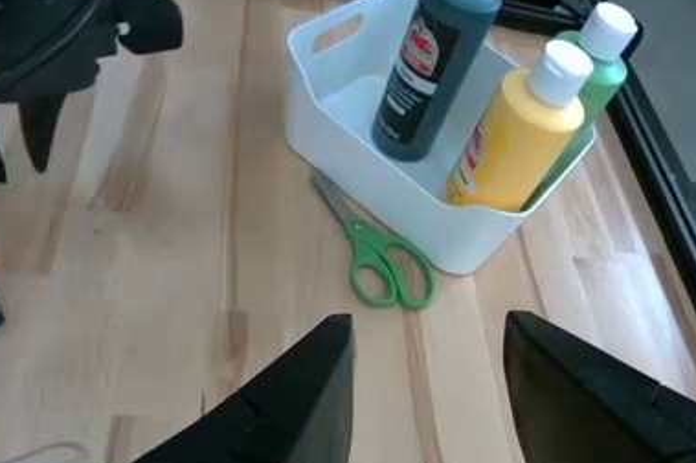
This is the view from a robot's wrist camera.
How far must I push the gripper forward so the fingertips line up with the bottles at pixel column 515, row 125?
Roughly 22.1cm.
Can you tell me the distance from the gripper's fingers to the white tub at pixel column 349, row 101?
Roughly 39.7cm.
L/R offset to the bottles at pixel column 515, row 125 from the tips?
5.8cm to the right.
